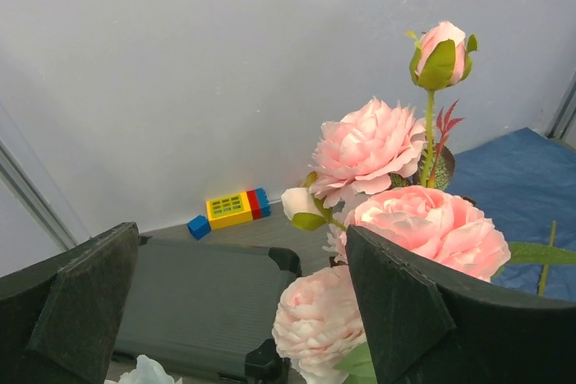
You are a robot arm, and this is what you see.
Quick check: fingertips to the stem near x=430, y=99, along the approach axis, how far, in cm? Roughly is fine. 7
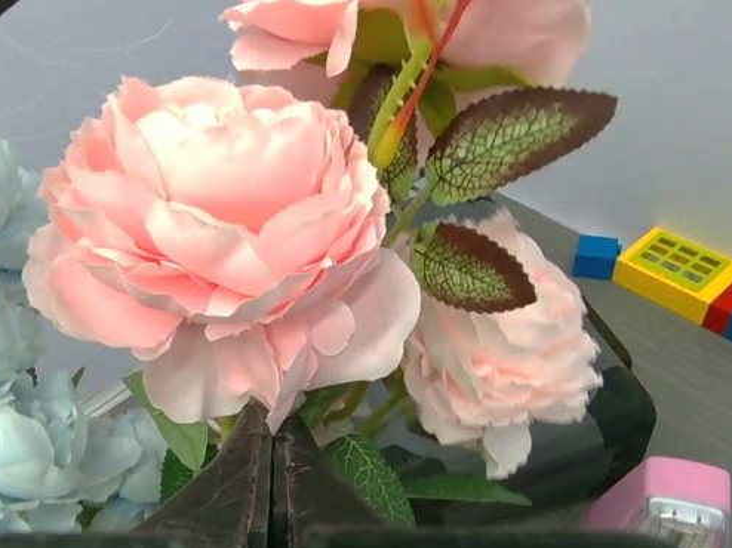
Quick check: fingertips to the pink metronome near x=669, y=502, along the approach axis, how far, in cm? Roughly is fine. 7
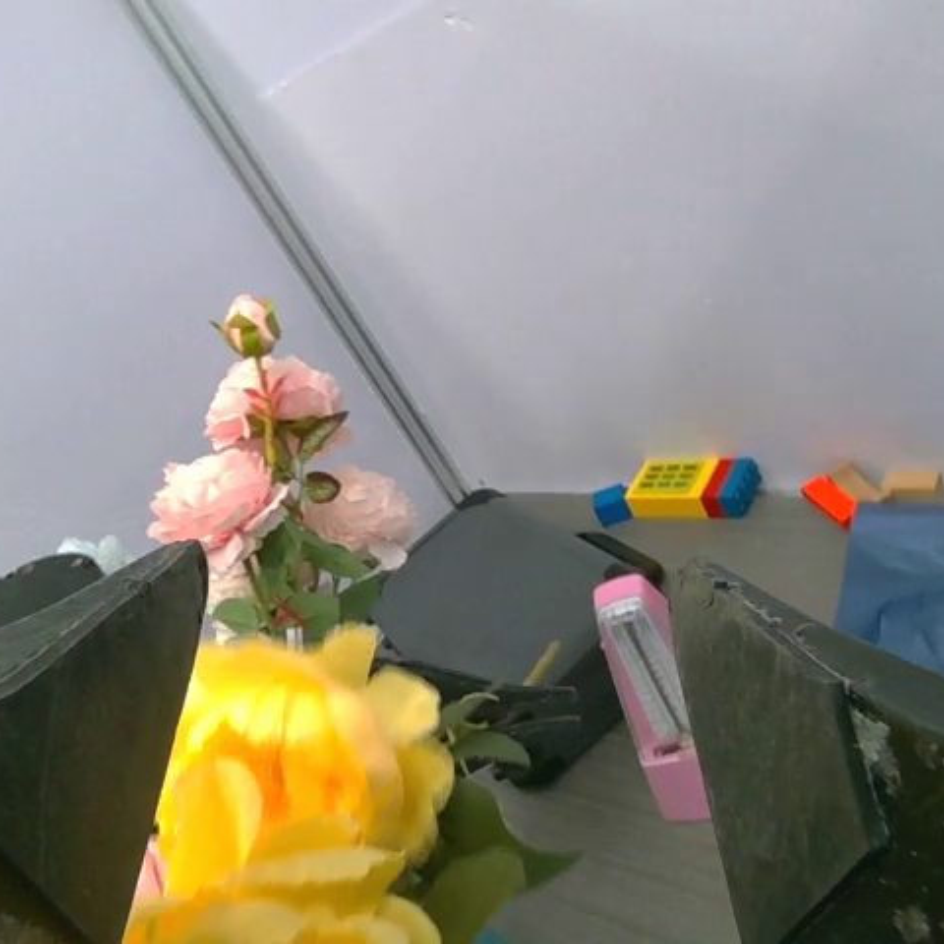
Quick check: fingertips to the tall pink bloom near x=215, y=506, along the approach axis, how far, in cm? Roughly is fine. 17
